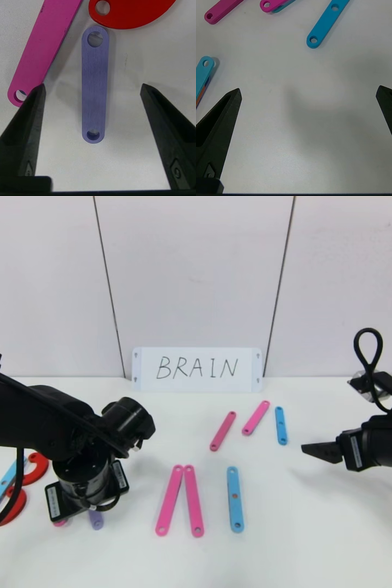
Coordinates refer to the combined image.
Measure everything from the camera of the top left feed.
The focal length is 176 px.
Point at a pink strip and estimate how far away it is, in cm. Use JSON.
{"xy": [42, 49], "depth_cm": 11.7}
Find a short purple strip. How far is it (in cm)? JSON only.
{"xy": [93, 84], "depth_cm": 12.7}
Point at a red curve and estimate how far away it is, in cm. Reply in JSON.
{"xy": [132, 10], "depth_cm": 10.7}
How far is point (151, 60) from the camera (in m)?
0.123
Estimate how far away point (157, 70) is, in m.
0.125
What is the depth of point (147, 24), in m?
0.115
